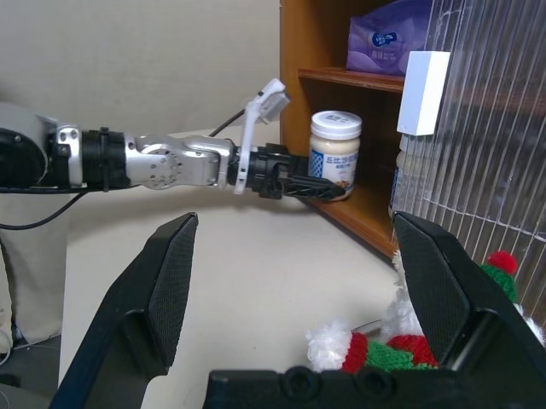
Which is further into the scene, the point at column 113, row 58 or the point at column 304, row 17? Reply in plain English. Answer: When the point at column 113, row 58 and the point at column 304, row 17 are compared by camera distance, the farther is the point at column 113, row 58.
Tell me how far into the scene the point at column 252, row 162 sits, measured from the camera. Roughly is fine. Reply in plain English. Answer: The point at column 252, row 162 sits 370 millimetres from the camera.
How far from the camera would you say the point at column 37, row 276 is? Roughly is fine. Reply in plain English. Answer: Measured from the camera, the point at column 37, row 276 is 1044 millimetres away.
